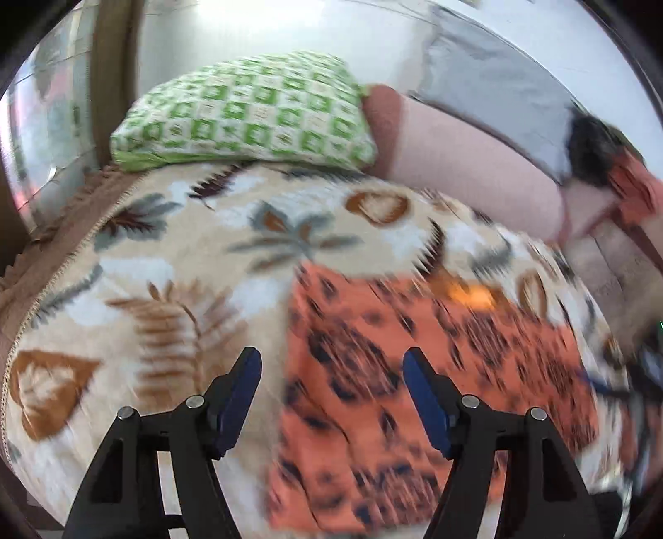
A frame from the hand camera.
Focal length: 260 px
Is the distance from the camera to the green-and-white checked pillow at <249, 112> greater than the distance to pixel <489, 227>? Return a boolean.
False

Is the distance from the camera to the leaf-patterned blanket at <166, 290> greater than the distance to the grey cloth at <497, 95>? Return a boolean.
False

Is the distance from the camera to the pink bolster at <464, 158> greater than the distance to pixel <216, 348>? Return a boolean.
True

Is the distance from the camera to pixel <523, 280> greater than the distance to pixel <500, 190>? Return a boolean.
False

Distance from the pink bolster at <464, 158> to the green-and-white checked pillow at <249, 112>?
Roughly 516 mm.

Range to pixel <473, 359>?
Roughly 246 mm.

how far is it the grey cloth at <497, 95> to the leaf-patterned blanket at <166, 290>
Roughly 919 mm.

